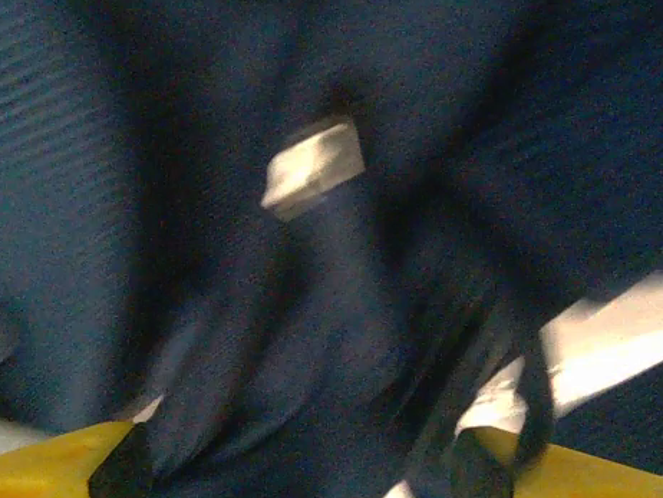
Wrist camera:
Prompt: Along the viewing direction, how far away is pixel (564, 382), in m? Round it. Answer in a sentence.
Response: The depth of pixel (564, 382) is 0.16 m.

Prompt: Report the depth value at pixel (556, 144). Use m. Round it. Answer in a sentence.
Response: From where the picture was taken, pixel (556, 144) is about 0.12 m away.

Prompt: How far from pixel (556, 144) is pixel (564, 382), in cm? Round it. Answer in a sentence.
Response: The straight-line distance between pixel (564, 382) and pixel (556, 144) is 7 cm.

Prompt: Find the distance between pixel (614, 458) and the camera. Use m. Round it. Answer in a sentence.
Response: Pixel (614, 458) lies at roughly 0.16 m from the camera.

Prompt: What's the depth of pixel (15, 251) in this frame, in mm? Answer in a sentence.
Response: From where the picture was taken, pixel (15, 251) is about 119 mm away.

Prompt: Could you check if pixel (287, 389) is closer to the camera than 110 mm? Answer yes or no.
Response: No

